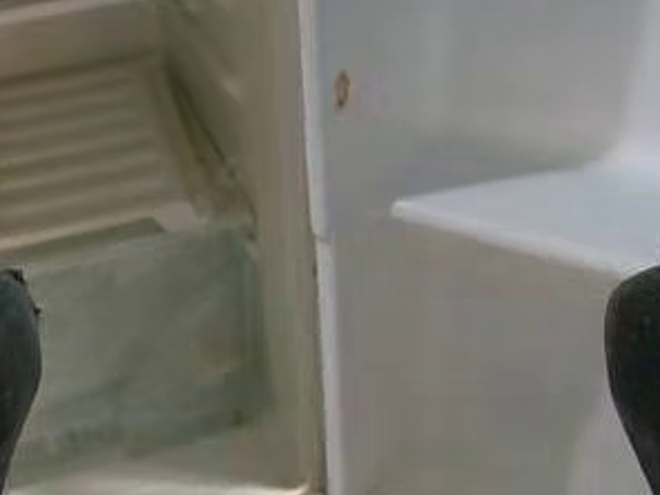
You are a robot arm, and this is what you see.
closer to viewer the spot at (54, 56) vs the spot at (643, 137)	The spot at (643, 137).
more distant of the spot at (212, 166) / the spot at (643, 306)	The spot at (212, 166).
est. distance the spot at (54, 56) to the spot at (226, 342)	12.4 in.
camera range to the spot at (324, 210)	16.5 in.
the spot at (643, 306) → the spot at (212, 166) length	25.6 in.
viewer distance to the spot at (226, 342)	30.0 in.
the spot at (377, 117) camera distance	16.5 in.
